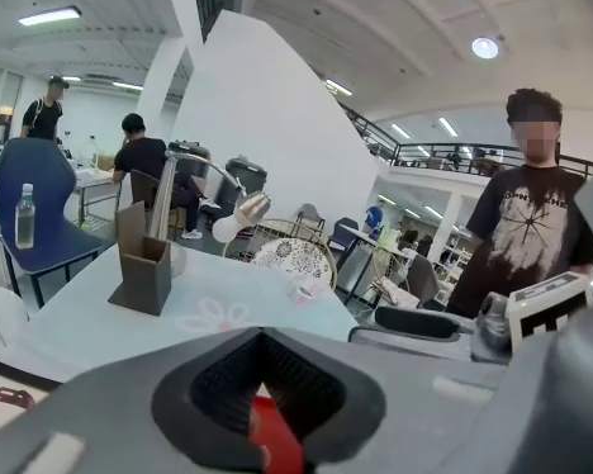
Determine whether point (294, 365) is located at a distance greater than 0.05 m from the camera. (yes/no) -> yes
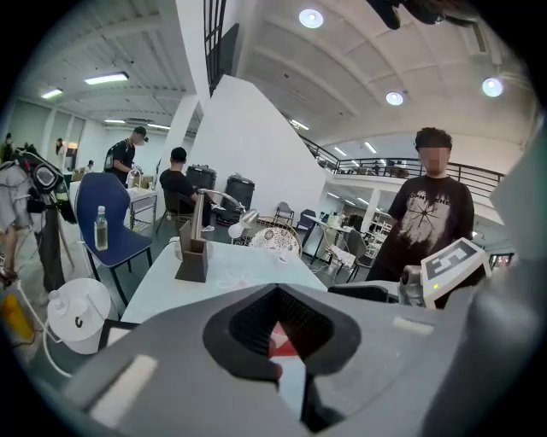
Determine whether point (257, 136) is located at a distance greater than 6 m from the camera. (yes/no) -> no
